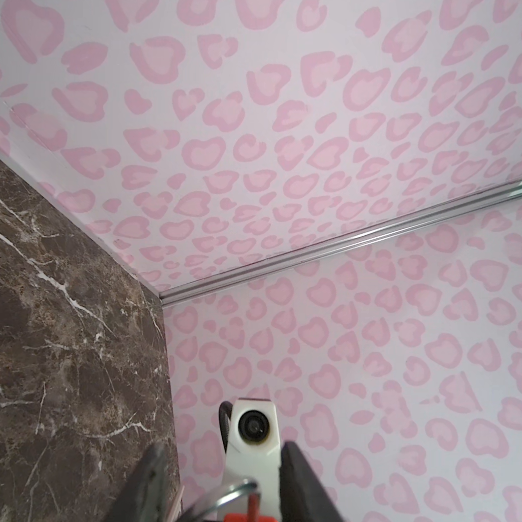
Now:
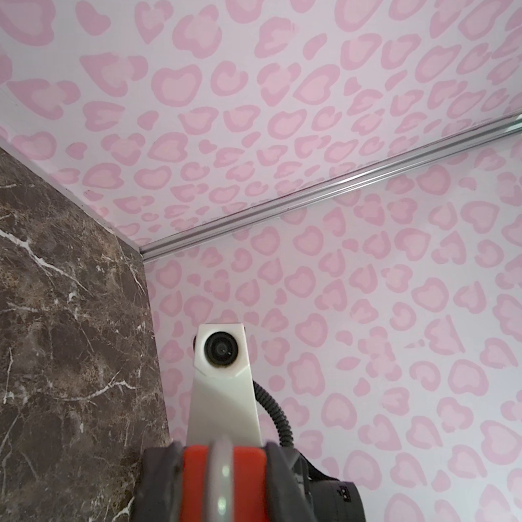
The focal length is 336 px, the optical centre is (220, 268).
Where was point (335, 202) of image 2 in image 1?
[347, 256]
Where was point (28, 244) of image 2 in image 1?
[65, 287]
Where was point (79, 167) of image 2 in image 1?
[112, 219]
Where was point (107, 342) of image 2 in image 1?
[126, 382]
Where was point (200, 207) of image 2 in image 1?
[218, 257]
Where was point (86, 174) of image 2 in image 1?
[118, 225]
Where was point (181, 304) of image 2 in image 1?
[196, 350]
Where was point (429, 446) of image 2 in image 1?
[448, 511]
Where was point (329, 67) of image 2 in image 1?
[339, 139]
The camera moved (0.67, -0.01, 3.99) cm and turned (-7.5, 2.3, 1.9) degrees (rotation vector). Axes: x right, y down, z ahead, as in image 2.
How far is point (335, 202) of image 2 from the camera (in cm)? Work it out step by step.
Same point in image 1: (347, 256)
Lens distortion: small
Corrected for the turn = (347, 256) rotated by (7.5, -2.3, -1.9) degrees = (332, 208)
Parallax in y = 208 - 202 = 6 px, too small to triangulate
Depth by eye ≈ 82.8 cm
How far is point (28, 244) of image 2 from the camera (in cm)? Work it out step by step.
Same point in image 1: (65, 287)
Lens distortion: small
Corrected for the turn = (65, 287) rotated by (7.5, -2.3, -1.9) degrees = (48, 248)
Parallax in x = 48 - 28 = 20 px
Pixels from centre = 48 - 220 = -172 px
Depth = (focal length × move right - pixels from centre × move ahead) / parallax = (336 × 0.67 - (-172) × 3.99) / 20 = (225.12 - (-686.28)) / 20 = 911.4 / 20 = 45.6 cm
